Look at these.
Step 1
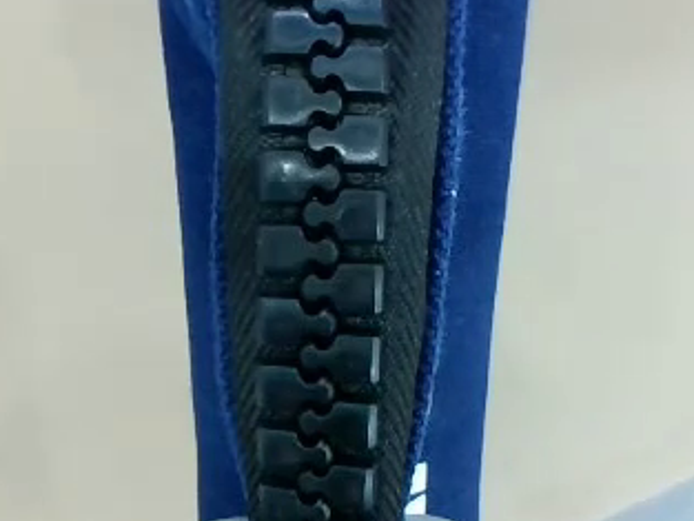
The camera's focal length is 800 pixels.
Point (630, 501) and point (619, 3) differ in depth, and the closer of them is point (619, 3).
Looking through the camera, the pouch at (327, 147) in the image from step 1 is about eight centimetres away.
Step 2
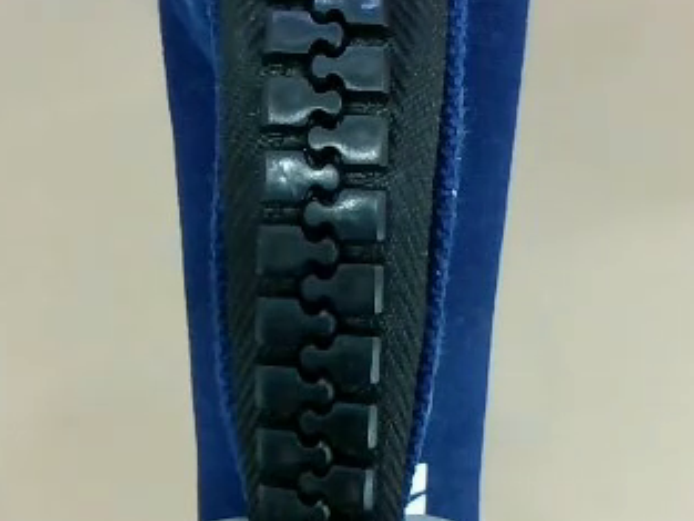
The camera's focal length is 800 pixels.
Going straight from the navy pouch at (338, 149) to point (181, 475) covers forty centimetres.
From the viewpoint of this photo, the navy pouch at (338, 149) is eight centimetres away.
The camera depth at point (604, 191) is forty-four centimetres.
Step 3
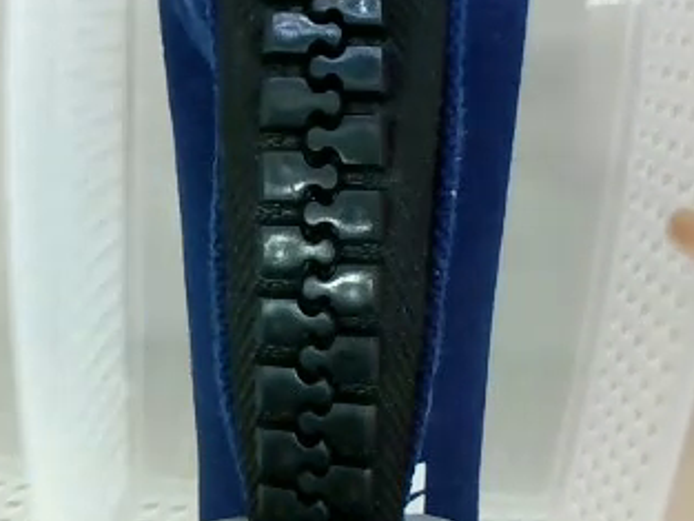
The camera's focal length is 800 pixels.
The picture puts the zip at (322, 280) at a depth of eight centimetres.
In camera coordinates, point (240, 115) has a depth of eight centimetres.
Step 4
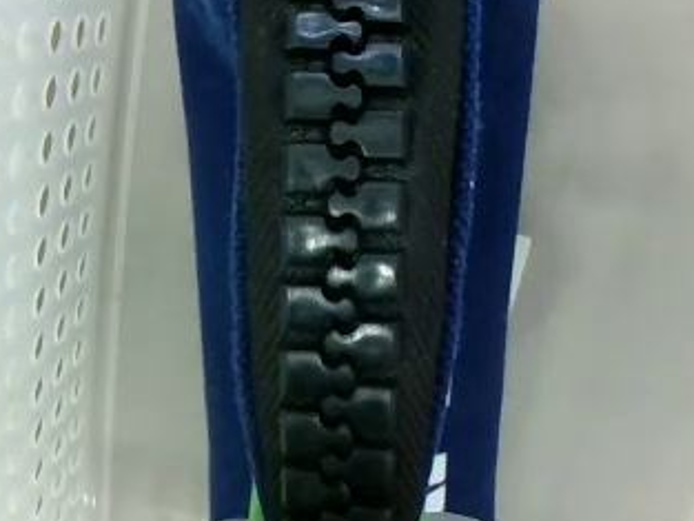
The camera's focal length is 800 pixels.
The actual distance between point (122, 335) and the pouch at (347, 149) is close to sixteen centimetres.
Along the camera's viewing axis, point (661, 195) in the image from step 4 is twenty centimetres out.
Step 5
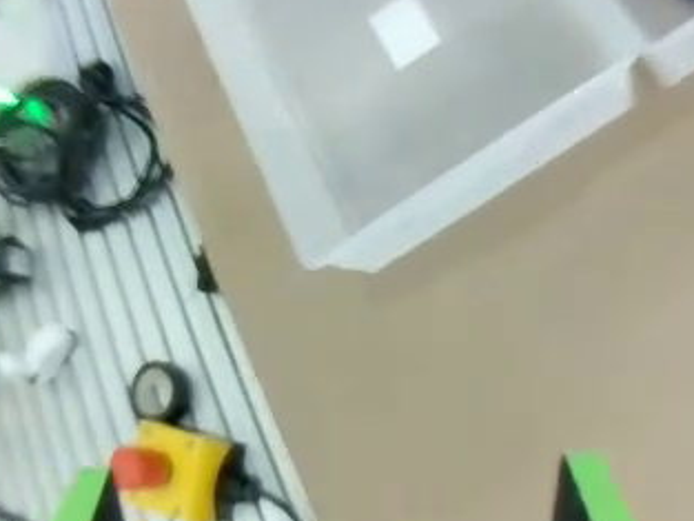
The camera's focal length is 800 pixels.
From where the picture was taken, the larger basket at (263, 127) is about fifty centimetres away.
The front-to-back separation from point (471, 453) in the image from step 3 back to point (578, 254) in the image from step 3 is seventeen centimetres.
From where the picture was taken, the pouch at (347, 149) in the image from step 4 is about eight centimetres away.
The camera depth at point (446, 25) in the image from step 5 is fifty-two centimetres.
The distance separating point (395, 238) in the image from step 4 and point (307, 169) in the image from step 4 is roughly one centimetre.
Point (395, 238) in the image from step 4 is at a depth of eight centimetres.
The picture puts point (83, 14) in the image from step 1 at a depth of thirty-four centimetres.
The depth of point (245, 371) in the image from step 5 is sixty-nine centimetres.
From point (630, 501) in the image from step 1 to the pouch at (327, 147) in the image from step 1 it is forty-four centimetres.
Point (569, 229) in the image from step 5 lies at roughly forty-five centimetres from the camera.
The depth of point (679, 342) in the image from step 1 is forty-two centimetres.
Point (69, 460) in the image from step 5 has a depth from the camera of seventy-six centimetres.
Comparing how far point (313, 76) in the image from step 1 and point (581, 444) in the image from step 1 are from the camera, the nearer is point (313, 76) in the image from step 1.
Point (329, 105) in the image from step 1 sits eight centimetres from the camera.
